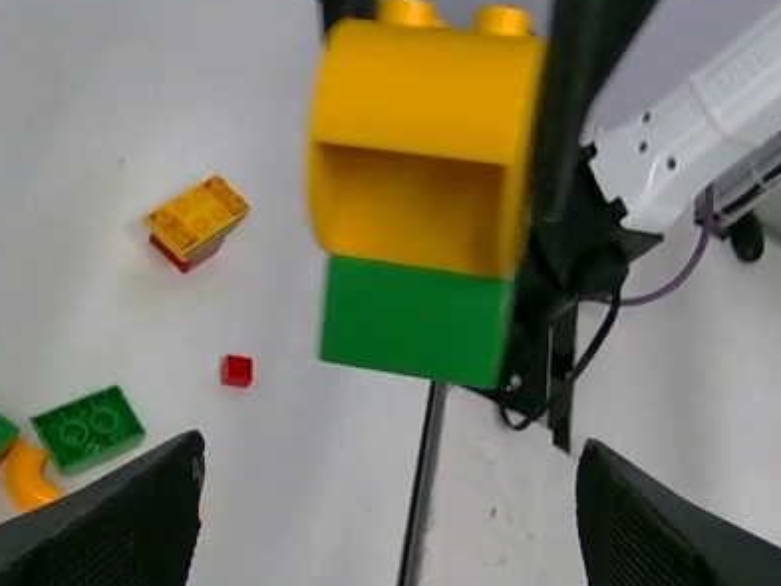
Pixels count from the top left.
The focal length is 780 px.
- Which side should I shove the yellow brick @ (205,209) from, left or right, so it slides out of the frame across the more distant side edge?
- left
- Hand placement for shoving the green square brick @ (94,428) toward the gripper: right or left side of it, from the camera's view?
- left
